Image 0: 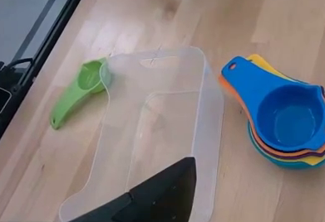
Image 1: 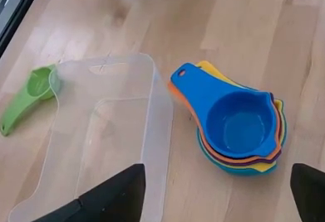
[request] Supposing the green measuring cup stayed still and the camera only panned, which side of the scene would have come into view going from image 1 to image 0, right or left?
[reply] left
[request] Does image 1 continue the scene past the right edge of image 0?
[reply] yes
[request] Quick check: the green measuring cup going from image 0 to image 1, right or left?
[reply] left
